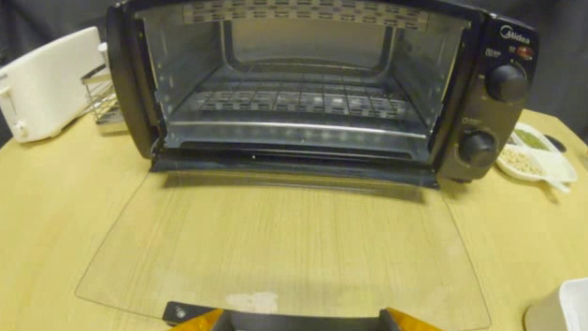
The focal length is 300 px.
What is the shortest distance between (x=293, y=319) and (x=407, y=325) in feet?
0.21

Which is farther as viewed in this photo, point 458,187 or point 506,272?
point 458,187

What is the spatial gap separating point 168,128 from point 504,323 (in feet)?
1.13

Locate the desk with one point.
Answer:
(10,270)

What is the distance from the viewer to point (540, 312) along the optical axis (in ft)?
0.43

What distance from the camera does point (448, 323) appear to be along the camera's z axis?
0.503ft

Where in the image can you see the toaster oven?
(319, 83)

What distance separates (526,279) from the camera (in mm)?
173

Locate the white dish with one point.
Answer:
[576,324]

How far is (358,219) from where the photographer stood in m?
0.25

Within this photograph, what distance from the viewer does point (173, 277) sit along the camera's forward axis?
19.5 centimetres

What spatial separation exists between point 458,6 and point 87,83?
420mm

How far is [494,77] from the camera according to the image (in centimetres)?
18.1

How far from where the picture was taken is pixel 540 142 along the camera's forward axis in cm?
36.0

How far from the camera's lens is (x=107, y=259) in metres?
0.21

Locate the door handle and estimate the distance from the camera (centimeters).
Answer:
[272,323], 14.5 centimeters

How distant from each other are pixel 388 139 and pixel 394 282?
155 mm

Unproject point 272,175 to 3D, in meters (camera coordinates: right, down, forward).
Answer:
(-0.021, 0.011, 0.294)

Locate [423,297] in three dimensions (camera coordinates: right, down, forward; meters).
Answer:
(0.089, 0.103, 0.175)

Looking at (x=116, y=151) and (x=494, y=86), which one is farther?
(x=116, y=151)

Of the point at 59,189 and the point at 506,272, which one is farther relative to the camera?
the point at 59,189
